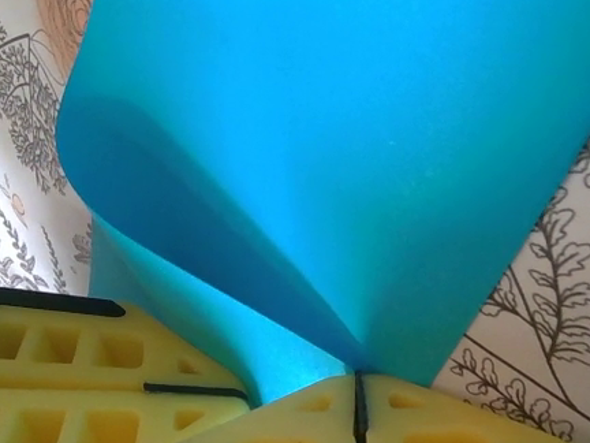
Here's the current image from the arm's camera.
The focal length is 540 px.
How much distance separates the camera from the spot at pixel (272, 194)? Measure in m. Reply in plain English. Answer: Somewhere near 0.092 m.
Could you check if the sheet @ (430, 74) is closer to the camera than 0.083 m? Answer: yes
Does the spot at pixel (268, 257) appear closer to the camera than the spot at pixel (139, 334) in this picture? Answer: yes
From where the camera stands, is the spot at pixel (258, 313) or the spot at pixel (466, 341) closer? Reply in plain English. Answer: It looks like the spot at pixel (466, 341) is nearer.
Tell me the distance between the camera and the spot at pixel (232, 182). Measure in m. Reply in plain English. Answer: The depth is 0.099 m.
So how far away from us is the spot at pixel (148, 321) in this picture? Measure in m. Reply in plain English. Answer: Looks like 0.131 m.
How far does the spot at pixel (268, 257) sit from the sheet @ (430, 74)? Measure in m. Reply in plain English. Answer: About 0.048 m, straight-line.
